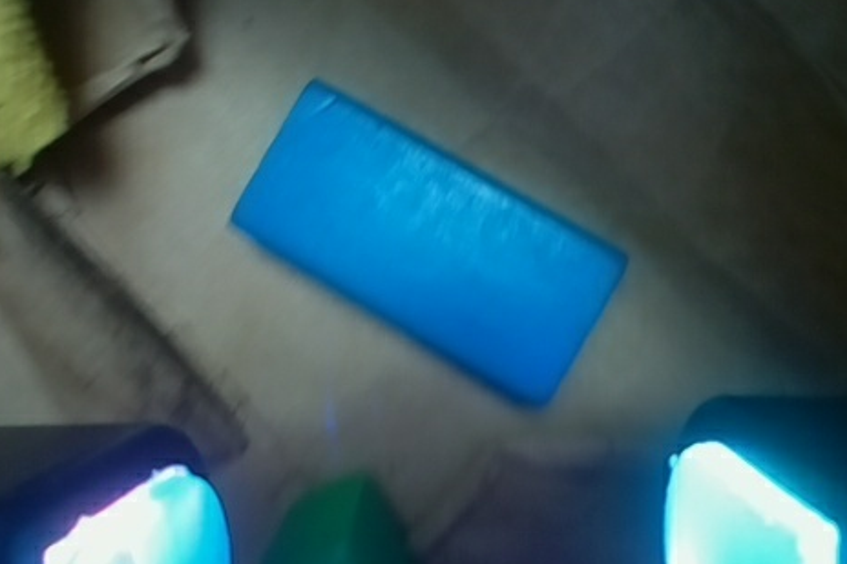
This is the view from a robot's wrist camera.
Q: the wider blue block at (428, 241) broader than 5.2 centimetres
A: No
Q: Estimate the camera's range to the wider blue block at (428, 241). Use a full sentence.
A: The z-distance from the camera to the wider blue block at (428, 241) is 9.8 centimetres.
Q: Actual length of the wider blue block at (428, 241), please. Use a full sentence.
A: Physically, the wider blue block at (428, 241) is about 6.0 centimetres in length.
